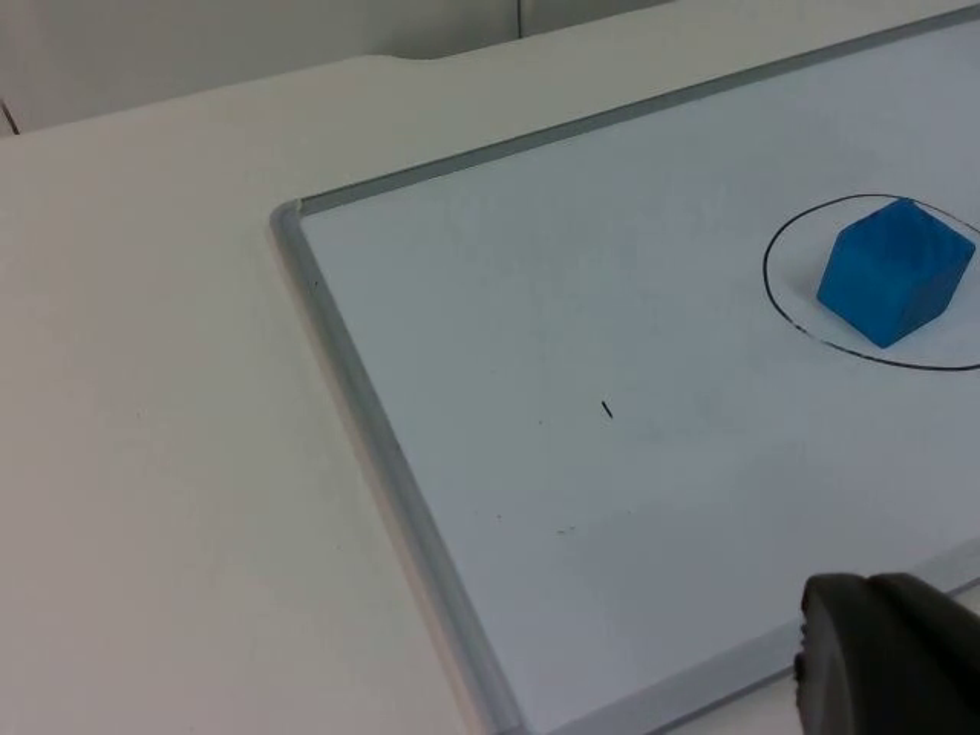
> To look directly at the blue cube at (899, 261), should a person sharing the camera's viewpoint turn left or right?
right
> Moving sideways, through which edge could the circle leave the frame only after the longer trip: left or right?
left
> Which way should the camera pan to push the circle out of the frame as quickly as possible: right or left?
left
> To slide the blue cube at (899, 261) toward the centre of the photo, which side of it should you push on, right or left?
right
